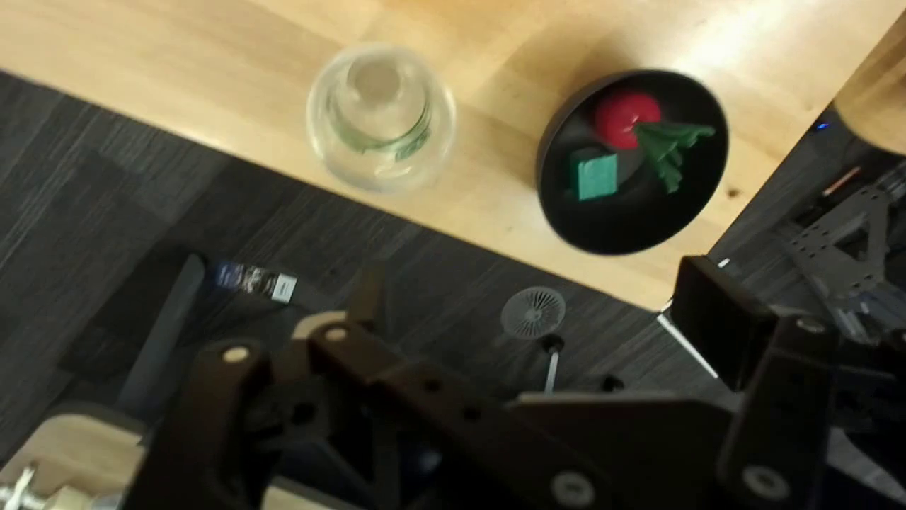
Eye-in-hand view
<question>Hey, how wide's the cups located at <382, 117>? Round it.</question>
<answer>12 cm.</answer>
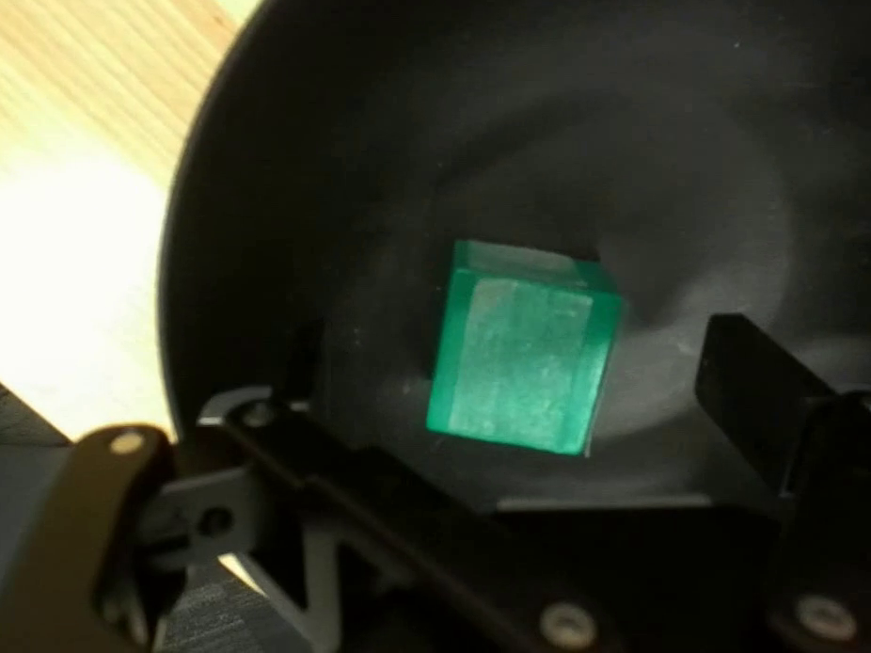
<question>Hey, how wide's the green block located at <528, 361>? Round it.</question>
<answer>4 cm.</answer>
